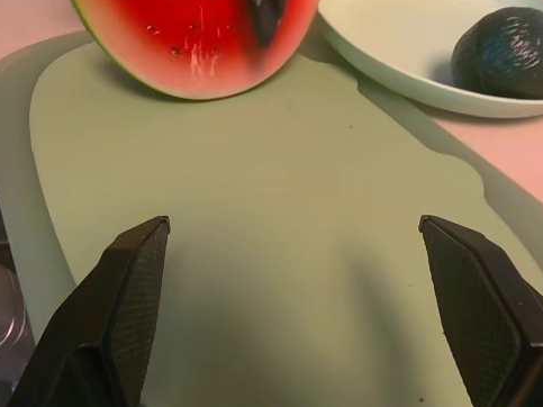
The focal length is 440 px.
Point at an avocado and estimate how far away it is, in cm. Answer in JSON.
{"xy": [515, 54], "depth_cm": 21.4}
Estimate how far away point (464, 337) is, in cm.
10.1
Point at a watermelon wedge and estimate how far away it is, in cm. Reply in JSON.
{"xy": [175, 26], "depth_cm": 21.3}
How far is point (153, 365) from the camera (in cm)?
13.5
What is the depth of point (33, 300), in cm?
14.8
